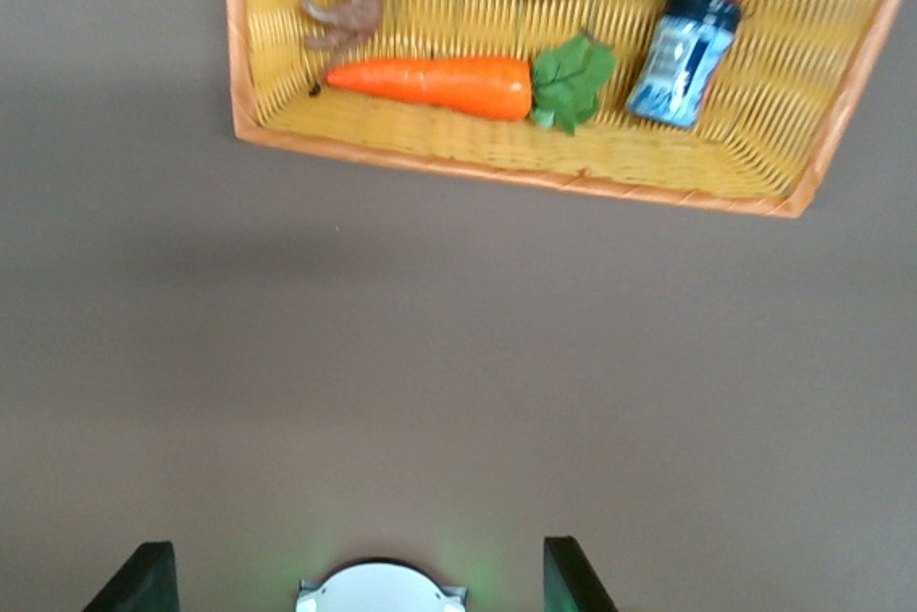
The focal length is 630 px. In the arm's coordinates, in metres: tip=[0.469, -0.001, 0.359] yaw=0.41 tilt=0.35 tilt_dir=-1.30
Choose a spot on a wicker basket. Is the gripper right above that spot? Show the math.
Wicker basket: pixel (796, 67)
Going straight down, the gripper lands at: (406, 195)
Error right in the image: about 0.264 m
Error up in the image: about 0.091 m
Image right, in the arm's axes = (cos(yaw), sin(yaw)) = (cos(0.41), sin(0.41)) = (0.917, 0.399)
Image up, in the arm's axes = (-sin(yaw), cos(yaw)) = (-0.399, 0.917)
Move = error right * image right + error up * image up = 0.264 * (0.917, 0.399) + 0.091 * (-0.399, 0.917) = (0.206, 0.189) m
New position = tip + move = (0.469, -0.001) + (0.206, 0.189) = (0.675, 0.188) m
Distance to move = sqrt(0.206^2 + 0.189^2) = 0.280 m
Lined up (within 0.02 m)? 0.280 >= 0.02, so no
